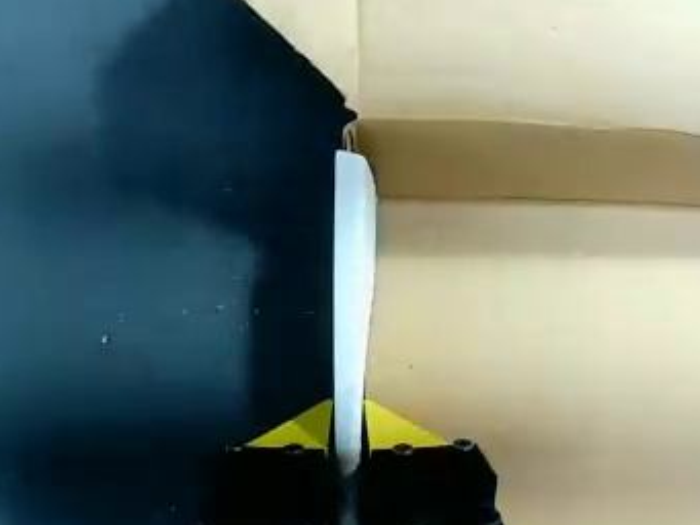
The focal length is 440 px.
How much distance separates the camera from point 37,212?
Answer:
approx. 12.6cm
What depth does the camera see point 107,144 at?
Answer:
approx. 12.4cm
At what distance from the camera does point 56,466 appear?
Answer:
approx. 12.1cm
Let me know the depth of point 594,263.
Answer:
approx. 10.6cm
Quick one: depth of point 686,339?
Answer:
approx. 10.2cm
Report the depth value at point 237,427.
Answer:
approx. 11.5cm
What's the range from the camera to point 128,226?
Answer:
approx. 12.1cm
